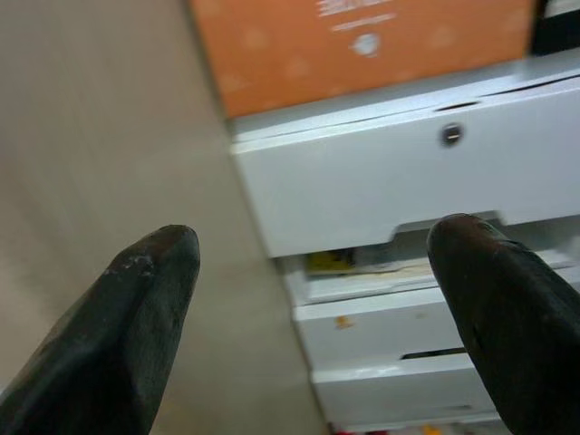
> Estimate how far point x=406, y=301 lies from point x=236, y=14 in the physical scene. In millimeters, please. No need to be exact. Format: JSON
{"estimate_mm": 413}
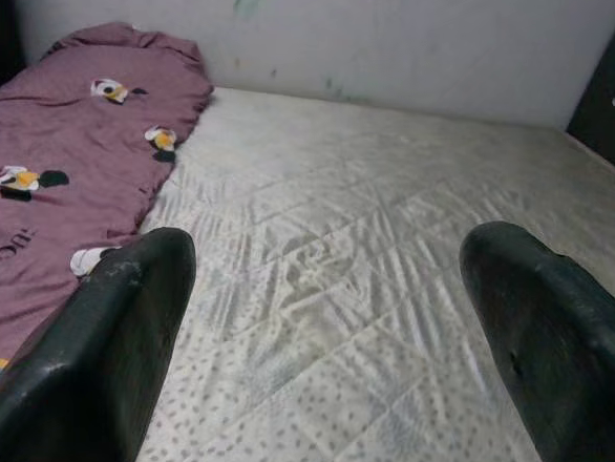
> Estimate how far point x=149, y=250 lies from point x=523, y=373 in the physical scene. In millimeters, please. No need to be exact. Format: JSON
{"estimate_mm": 73}
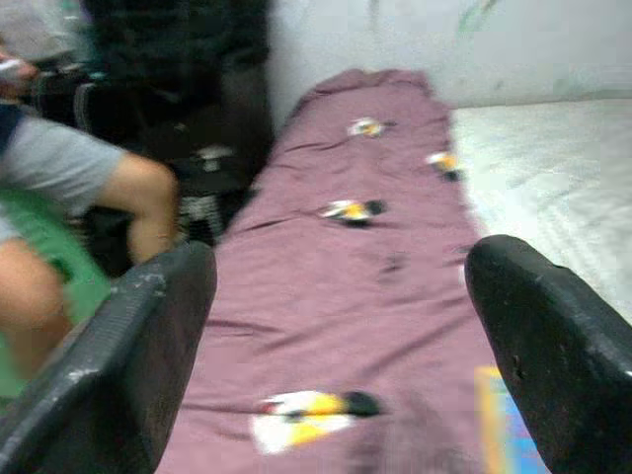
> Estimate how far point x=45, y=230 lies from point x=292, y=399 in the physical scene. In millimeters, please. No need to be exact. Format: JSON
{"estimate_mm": 774}
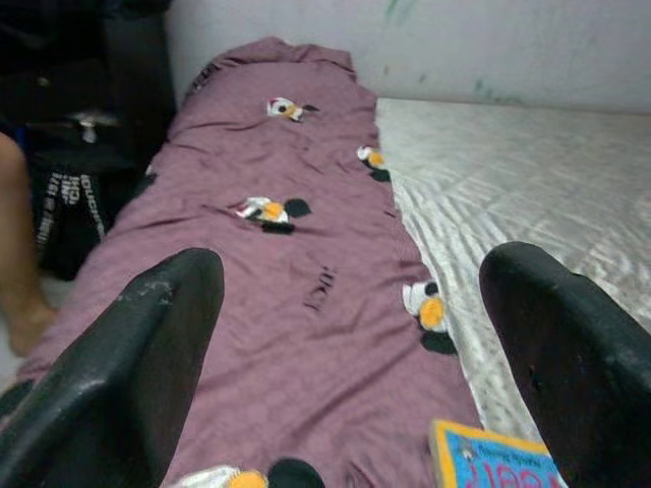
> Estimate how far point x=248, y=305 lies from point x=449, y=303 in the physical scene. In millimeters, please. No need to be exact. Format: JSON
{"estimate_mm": 272}
